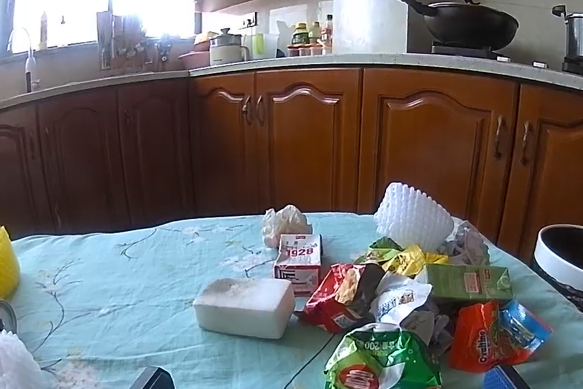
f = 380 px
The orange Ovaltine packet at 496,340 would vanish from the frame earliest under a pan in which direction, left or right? left
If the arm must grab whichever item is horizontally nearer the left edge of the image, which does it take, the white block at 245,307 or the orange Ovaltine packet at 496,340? the white block
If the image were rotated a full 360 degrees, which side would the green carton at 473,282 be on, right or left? right
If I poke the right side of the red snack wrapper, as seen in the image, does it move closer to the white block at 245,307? yes
